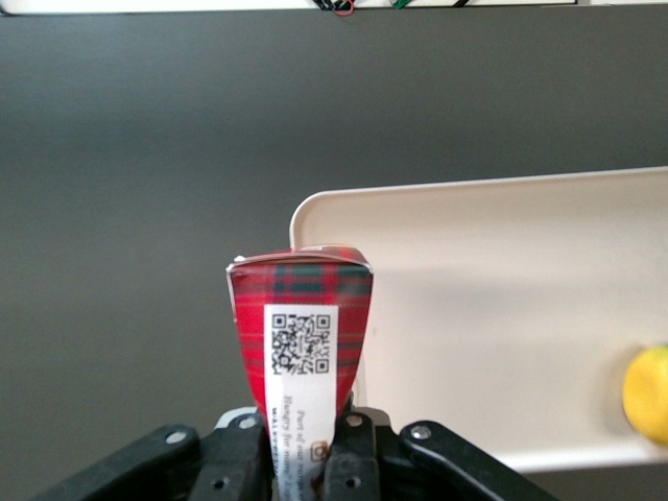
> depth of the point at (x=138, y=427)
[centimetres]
About 37.0 cm from the camera.
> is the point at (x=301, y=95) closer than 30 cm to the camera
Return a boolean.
False
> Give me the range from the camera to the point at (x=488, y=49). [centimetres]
Looks like 36.6 cm.
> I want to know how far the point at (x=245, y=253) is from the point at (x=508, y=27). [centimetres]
That's roughly 31.5 cm.
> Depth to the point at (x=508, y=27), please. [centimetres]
I'd estimate 36.5 cm.
